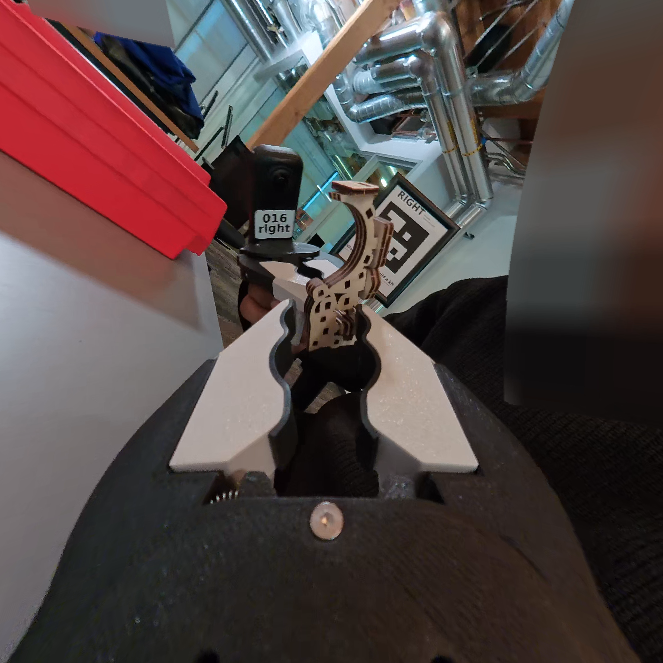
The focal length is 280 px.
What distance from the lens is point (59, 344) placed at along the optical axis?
157 millimetres

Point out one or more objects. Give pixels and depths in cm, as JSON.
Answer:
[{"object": "layered wooden model", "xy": [362, 229], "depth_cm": 12.3}, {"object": "dark sleeve", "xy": [466, 323], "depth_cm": 33.4}, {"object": "red bin", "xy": [89, 136], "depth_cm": 26.3}]

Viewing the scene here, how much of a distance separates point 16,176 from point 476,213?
11.056 ft

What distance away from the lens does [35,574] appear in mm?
90

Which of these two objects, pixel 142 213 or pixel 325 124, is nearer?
pixel 142 213

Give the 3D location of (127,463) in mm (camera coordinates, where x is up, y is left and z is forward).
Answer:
(-30, 46, 63)

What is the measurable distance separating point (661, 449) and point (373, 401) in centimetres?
23.1

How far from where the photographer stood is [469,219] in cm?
291.7

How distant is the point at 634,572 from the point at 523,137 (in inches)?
149.72

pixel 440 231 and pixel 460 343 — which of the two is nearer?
pixel 460 343

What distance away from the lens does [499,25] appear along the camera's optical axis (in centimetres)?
233.7

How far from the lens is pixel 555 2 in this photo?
2069mm

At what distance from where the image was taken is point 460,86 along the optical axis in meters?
2.099

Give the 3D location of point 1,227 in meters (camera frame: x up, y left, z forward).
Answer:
(0.070, 0.222, 0.188)

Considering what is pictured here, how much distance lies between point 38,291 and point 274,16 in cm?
590.0

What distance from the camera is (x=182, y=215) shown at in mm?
331

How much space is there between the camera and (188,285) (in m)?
0.341

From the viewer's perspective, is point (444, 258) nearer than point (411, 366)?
No
